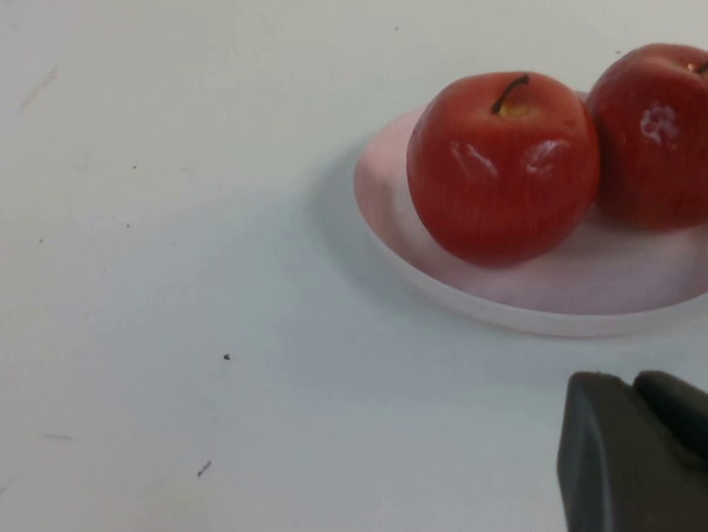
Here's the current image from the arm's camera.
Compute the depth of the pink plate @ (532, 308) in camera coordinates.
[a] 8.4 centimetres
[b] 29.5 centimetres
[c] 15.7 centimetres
[b] 29.5 centimetres
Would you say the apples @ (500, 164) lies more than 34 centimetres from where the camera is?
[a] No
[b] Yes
[a] No
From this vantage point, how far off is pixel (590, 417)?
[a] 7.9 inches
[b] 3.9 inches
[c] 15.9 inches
[b] 3.9 inches
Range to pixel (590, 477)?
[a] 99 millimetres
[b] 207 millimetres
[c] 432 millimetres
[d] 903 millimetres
[a] 99 millimetres
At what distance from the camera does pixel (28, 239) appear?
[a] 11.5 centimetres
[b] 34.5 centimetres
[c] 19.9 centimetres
[b] 34.5 centimetres
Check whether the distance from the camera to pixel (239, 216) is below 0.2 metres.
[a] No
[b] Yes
[a] No
